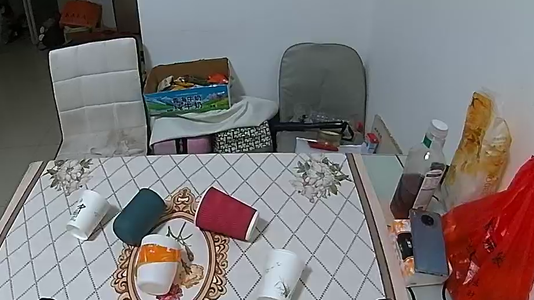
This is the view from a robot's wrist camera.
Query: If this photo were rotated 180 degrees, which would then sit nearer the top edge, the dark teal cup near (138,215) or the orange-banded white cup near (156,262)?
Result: The orange-banded white cup.
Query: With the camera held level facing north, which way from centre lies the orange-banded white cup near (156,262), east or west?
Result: West.
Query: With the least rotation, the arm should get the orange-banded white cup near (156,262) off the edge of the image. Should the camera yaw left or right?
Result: Right.
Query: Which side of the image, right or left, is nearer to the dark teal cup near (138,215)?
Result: Left.
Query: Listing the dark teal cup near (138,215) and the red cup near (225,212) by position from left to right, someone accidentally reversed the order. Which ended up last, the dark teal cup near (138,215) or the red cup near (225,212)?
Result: The dark teal cup.
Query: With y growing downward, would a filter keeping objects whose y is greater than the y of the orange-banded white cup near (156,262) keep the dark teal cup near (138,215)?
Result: No.
